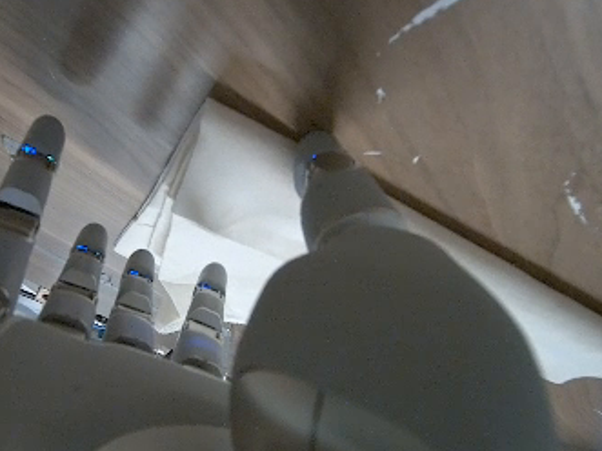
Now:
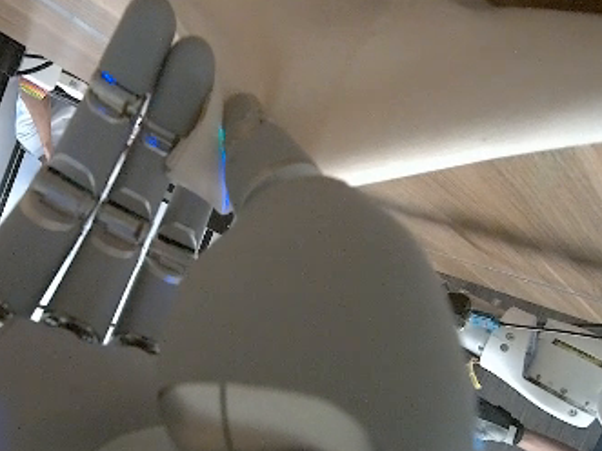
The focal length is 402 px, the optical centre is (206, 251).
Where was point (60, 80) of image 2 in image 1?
hidden
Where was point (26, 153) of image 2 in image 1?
out of view
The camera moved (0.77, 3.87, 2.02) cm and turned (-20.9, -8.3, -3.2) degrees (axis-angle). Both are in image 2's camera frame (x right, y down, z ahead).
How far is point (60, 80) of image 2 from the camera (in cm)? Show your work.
Same point in image 1: hidden, so can't triangulate
Estimated depth ≈ 77.6 cm
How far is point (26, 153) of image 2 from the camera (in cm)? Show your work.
Same point in image 1: out of view, so can't triangulate
Estimated depth ≈ 199.6 cm
